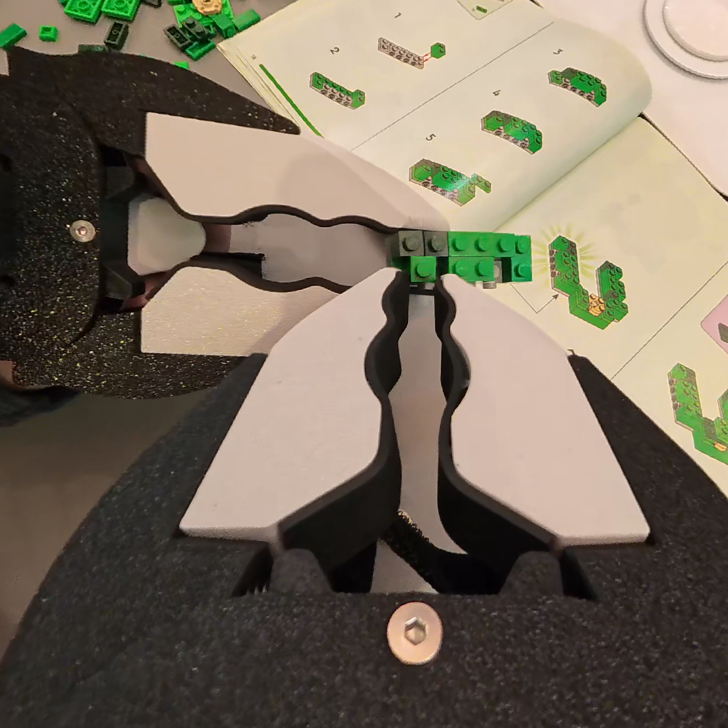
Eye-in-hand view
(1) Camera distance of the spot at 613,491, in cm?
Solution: roughly 6.7 centimeters
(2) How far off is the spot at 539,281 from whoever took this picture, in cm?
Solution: roughly 24.2 centimeters
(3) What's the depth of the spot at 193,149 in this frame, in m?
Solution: roughly 0.129 meters
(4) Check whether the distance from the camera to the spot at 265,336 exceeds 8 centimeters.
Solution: yes
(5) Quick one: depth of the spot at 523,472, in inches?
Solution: roughly 2.8 inches
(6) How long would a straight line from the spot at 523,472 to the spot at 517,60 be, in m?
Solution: roughly 0.273 meters
